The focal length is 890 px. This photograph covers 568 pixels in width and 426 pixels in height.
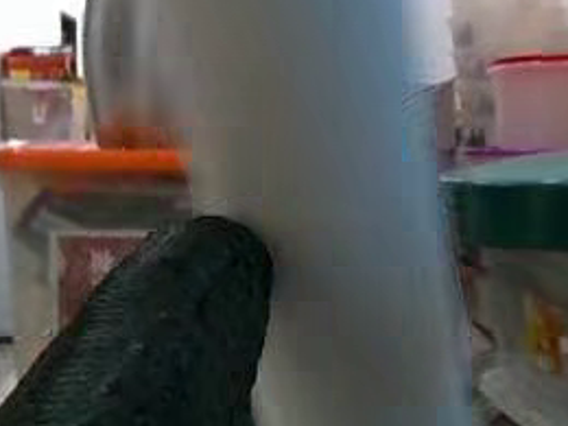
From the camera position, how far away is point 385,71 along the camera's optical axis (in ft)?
0.310

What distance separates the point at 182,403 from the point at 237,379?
0.047ft

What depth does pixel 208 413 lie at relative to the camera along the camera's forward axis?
2.99 inches

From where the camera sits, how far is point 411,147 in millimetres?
99

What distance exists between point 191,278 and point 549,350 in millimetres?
738

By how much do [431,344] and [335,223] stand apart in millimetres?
20

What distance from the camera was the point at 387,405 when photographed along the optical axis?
10.9 cm

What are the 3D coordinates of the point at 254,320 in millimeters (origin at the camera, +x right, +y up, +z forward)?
(-3, -11, 91)

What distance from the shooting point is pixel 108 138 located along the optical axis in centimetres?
105.5

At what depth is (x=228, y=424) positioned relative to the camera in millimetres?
81

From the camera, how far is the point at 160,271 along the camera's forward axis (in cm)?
8.2

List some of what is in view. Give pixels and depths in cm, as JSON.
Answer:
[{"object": "leg", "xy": [317, 184], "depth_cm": 9.8}]

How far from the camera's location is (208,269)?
84 mm

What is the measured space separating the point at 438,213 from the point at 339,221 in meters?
0.014

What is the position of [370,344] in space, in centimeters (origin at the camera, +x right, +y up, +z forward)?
(1.0, -1.5, 10.5)
